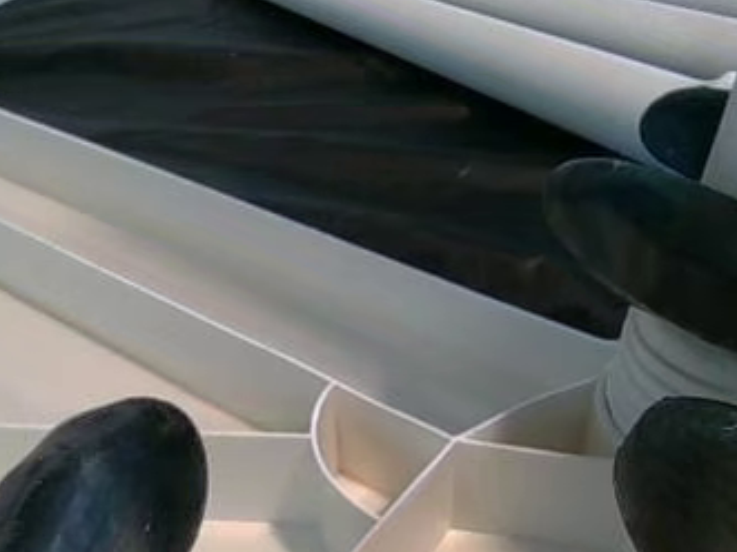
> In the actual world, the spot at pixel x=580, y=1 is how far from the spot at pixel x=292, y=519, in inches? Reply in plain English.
The straight-line distance between the spot at pixel x=580, y=1 and the spot at pixel x=292, y=519 is 12.3 inches.
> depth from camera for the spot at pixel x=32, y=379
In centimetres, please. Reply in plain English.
The range from the camera to the spot at pixel x=32, y=379 is 28.2 centimetres.
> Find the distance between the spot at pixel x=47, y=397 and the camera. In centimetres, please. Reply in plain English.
From where the picture was taken, the spot at pixel x=47, y=397 is about 27.5 centimetres away.
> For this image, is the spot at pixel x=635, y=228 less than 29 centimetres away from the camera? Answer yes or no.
Yes.
